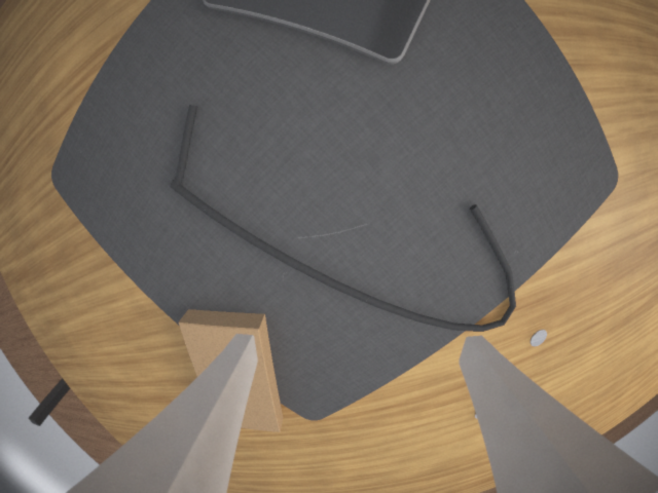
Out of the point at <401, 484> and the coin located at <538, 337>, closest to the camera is the coin located at <538, 337>.
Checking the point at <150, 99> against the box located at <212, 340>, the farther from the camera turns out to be the box located at <212, 340>.
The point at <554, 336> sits 23.1cm from the camera.
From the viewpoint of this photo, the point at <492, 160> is 17.8cm away.
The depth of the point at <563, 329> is 22.8cm.
